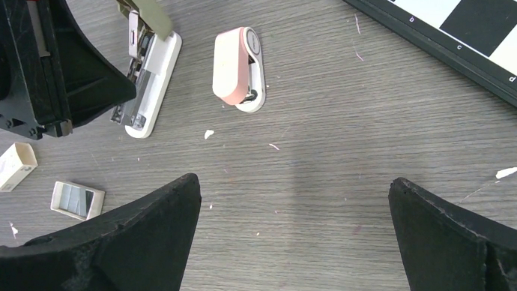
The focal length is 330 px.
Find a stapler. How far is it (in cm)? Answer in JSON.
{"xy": [239, 70], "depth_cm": 23.6}
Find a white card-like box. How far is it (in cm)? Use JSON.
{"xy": [13, 166], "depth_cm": 35.2}
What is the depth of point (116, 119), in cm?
28.9
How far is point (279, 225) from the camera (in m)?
0.25
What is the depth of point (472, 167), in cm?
20.8
